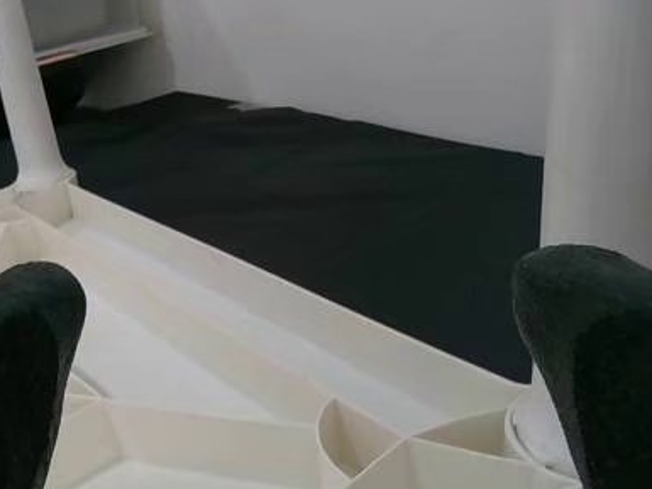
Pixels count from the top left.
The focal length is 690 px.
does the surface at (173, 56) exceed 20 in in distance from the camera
yep

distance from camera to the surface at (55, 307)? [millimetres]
Estimated at 86 mm.

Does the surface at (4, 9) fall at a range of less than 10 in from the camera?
nope

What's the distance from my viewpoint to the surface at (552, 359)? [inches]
Somewhere near 3.8 in.

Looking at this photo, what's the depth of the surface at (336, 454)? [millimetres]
It's 281 mm away.

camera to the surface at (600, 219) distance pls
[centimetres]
25.1 cm.

